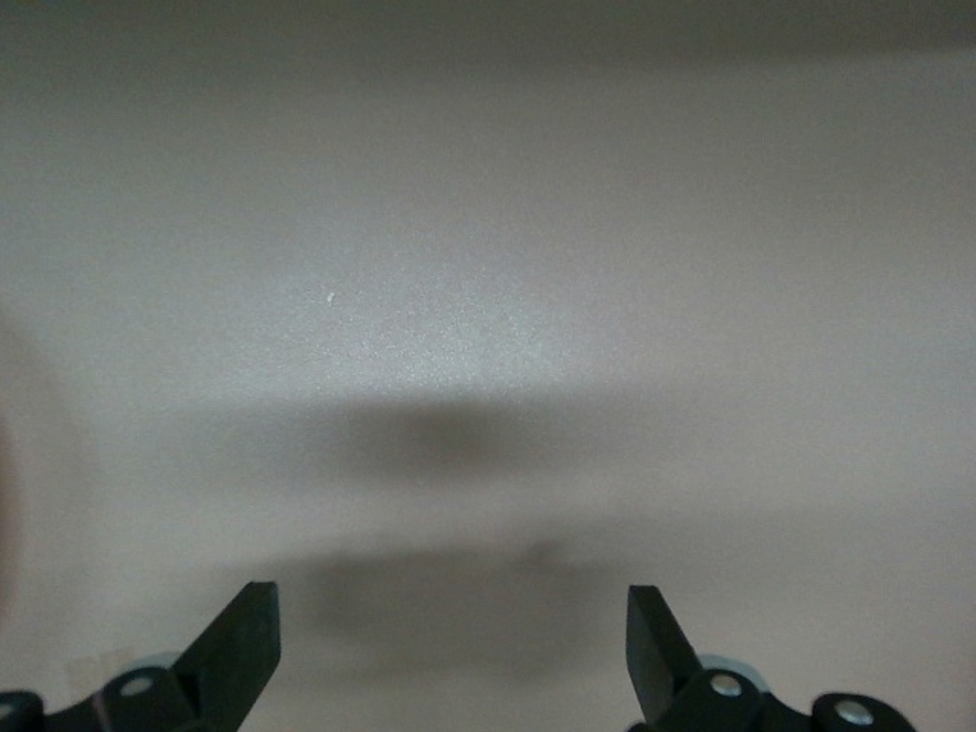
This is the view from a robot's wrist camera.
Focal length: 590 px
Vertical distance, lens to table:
21.9 centimeters.
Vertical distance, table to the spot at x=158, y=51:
0.0 centimeters.
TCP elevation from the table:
5.2 centimeters.
